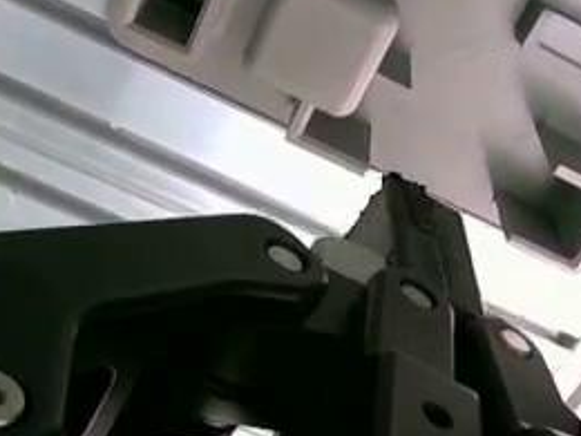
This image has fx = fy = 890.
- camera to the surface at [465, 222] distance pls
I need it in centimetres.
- Approximately 38.1 centimetres.
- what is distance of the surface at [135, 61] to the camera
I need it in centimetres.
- 36.3 centimetres or so.
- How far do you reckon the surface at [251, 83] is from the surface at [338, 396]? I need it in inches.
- Approximately 10.2 inches.
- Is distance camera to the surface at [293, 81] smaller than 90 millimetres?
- No.
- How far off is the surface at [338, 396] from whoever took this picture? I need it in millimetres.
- About 110 millimetres from the camera.
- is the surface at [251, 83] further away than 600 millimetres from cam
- No.
